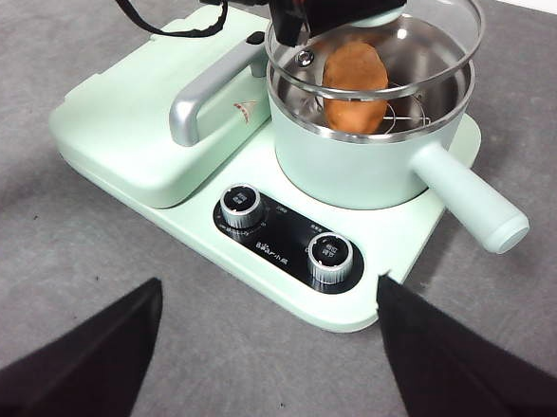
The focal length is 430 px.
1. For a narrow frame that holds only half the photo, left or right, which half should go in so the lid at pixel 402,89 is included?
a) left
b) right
b
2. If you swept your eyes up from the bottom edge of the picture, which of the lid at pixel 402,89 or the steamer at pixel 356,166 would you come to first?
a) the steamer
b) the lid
a
